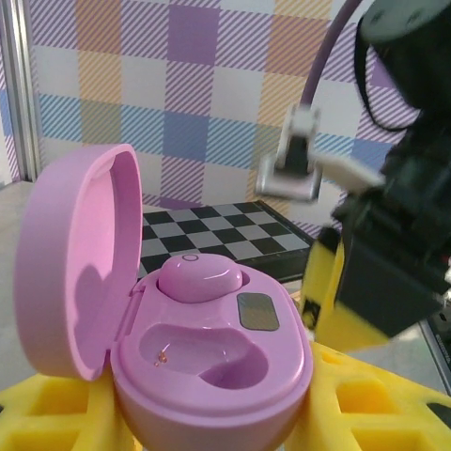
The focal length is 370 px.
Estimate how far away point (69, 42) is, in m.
0.682
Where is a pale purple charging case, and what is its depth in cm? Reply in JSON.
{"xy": [206, 382], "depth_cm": 7.2}
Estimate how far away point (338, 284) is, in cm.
20.1
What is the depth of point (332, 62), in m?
0.603
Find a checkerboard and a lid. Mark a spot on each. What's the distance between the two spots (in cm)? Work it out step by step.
Checkerboard: at (247, 232), depth ≈ 54.4 cm
Lid: at (63, 326), depth ≈ 6.4 cm
Difference in the image plane ≈ 8.2 cm
Depth difference = 54.4 - 6.4 = 48.0 cm
Straight-line distance = √(difference in the image plane² + depth difference²) = √(8.2² + 48.0²) = 48.7 cm
